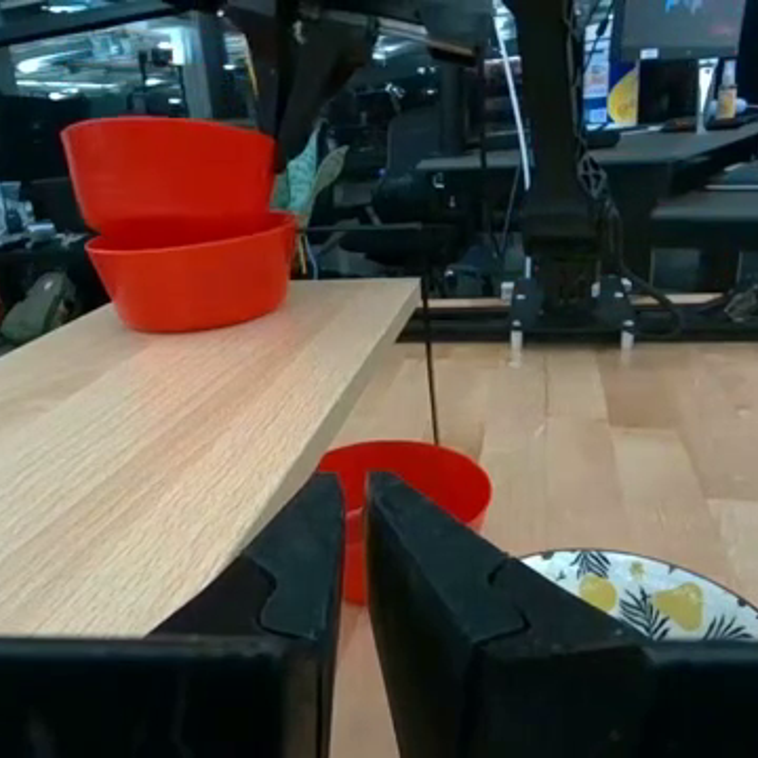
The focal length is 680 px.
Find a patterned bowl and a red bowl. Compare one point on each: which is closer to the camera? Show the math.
Patterned bowl: at (668, 601), depth ≈ 28.7 cm
Red bowl: at (205, 285), depth ≈ 35.8 cm
Compare the depths: 28.7 < 35.8
Answer: patterned bowl
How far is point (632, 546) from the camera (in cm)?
39.2
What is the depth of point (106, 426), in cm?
26.6
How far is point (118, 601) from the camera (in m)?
0.165
